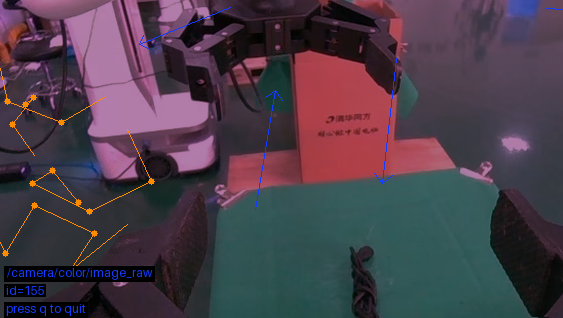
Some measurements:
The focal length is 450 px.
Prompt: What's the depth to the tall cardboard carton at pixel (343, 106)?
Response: About 1.76 metres

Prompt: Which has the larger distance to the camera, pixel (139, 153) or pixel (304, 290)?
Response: Pixel (139, 153)

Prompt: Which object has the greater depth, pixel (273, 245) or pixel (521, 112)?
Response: Pixel (521, 112)

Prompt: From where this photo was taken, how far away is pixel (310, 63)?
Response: About 1.66 metres

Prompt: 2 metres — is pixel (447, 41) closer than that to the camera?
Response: No

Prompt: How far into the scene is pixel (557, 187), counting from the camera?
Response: About 1.78 metres

